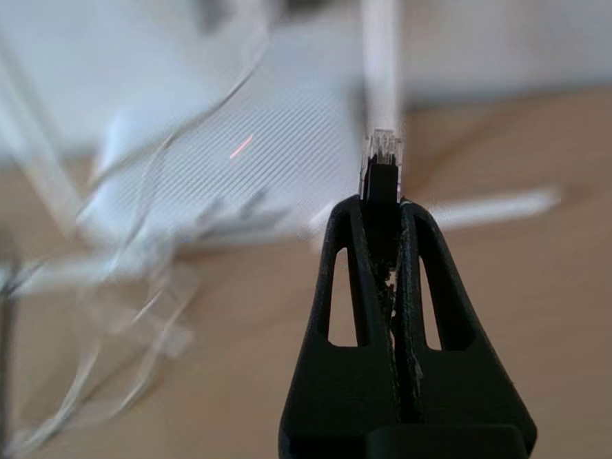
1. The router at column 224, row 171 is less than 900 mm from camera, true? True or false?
True.
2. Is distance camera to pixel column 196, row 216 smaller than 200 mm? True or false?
False.
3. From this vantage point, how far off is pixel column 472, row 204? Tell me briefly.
About 348 mm from the camera.
